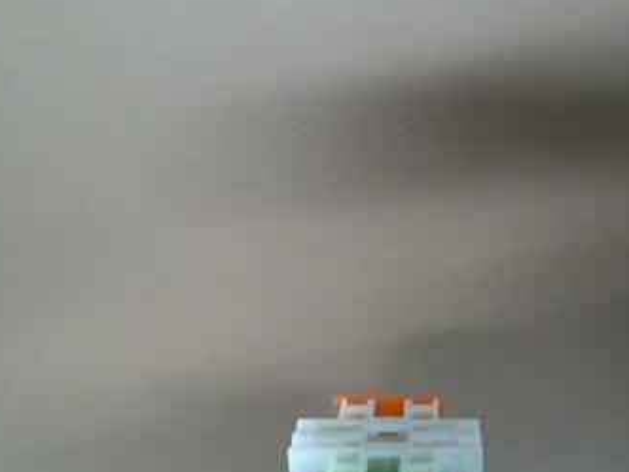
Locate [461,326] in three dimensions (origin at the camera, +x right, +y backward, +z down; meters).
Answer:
(0.042, -0.206, 0.026)

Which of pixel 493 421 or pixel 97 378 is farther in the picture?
pixel 97 378

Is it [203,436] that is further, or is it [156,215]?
[203,436]

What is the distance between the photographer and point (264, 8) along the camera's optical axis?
0.188m

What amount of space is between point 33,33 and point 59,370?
0.099 metres

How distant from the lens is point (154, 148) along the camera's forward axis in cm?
20.7

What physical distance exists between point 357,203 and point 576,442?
9.9cm

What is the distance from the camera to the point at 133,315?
0.226 metres

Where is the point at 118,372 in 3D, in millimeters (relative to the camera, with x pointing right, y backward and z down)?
(-58, -233, 42)

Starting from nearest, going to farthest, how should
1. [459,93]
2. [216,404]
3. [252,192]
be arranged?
[459,93], [252,192], [216,404]

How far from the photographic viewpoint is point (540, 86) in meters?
0.180

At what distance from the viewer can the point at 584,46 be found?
0.574 ft

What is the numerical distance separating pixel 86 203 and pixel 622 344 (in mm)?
156

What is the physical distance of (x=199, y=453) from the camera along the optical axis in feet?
0.783

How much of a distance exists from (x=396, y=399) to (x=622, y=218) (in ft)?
0.263

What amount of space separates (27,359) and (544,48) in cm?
17.7

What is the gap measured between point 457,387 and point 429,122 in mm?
79

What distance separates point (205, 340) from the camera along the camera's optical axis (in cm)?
22.4

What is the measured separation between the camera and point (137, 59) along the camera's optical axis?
199 mm

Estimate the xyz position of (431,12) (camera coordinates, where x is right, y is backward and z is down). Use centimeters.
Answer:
(2.9, -18.0, -5.5)

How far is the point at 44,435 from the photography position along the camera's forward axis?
0.810 feet

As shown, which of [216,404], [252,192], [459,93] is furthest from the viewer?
[216,404]

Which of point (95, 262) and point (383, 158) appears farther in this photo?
point (95, 262)
